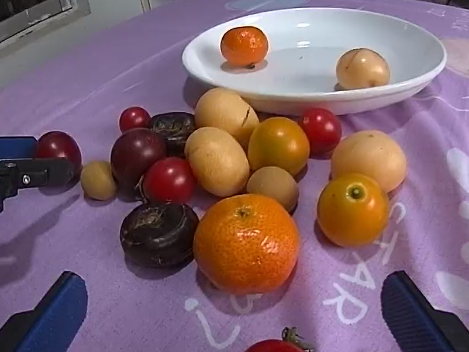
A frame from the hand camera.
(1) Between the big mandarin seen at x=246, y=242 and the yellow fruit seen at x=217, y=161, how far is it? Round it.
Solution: 7 centimetres
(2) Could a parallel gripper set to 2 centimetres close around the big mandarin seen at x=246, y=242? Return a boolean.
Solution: false
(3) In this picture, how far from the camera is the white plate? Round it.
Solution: 40 centimetres
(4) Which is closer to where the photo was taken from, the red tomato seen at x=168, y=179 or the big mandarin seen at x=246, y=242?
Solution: the big mandarin
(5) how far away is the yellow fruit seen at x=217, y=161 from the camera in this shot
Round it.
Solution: 20 centimetres
